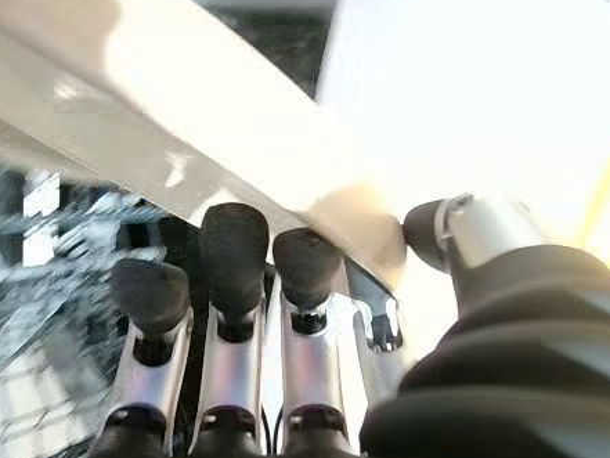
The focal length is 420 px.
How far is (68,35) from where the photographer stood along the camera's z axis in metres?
0.064

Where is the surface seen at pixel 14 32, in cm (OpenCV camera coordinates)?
(-4.5, -3.1, 6.2)

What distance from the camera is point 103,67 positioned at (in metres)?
0.066

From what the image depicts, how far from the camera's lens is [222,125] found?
7.5cm

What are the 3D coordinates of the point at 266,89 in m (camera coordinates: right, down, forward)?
(-0.007, -0.027, 0.080)

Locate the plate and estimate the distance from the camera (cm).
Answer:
[111, 71], 6.6 cm

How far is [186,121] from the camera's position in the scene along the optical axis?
0.072 meters

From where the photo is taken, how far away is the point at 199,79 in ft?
0.239

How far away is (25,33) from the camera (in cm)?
6.3

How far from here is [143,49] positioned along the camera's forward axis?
2.69 inches

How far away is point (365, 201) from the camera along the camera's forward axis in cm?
10.3
